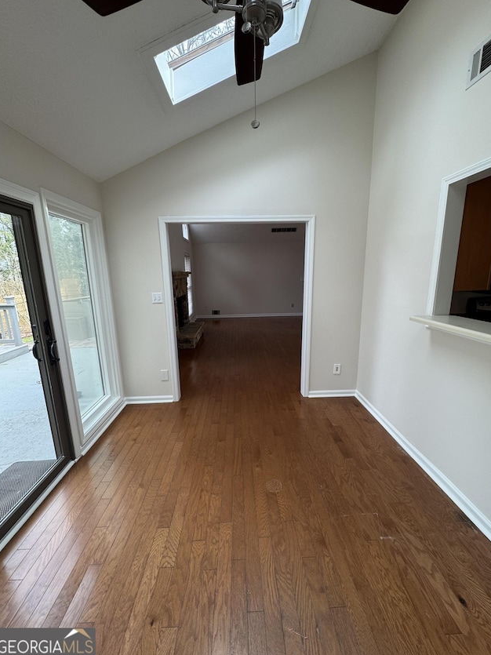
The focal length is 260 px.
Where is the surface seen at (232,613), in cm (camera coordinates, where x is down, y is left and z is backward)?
(131, 6, -119)

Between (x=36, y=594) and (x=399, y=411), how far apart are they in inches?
107

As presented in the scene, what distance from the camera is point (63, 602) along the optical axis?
1.23 m

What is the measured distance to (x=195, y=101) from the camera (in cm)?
208

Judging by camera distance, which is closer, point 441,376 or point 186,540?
point 186,540

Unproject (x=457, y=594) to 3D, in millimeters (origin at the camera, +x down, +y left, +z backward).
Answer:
(1279, -1018, -1241)

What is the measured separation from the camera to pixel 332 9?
181 centimetres

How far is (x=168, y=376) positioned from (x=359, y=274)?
8.28 ft

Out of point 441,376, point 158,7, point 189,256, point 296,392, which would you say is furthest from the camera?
point 189,256

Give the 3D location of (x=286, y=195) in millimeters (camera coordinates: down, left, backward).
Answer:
(-1391, -434, -2716)

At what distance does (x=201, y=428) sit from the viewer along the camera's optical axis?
2.62 metres

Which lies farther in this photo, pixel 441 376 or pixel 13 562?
pixel 441 376

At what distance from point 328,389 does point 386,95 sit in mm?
3049

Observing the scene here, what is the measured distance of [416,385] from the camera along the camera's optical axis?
211cm

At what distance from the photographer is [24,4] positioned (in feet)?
3.54

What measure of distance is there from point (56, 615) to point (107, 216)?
9.68ft

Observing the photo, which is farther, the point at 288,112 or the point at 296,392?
the point at 296,392

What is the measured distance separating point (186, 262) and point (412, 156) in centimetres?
577

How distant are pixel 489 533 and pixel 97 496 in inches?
97.9

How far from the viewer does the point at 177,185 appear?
2651 millimetres

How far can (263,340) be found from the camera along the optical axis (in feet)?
19.0

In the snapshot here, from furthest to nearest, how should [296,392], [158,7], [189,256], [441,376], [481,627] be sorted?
[189,256] > [296,392] > [441,376] > [158,7] > [481,627]

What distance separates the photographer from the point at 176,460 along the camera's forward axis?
218cm
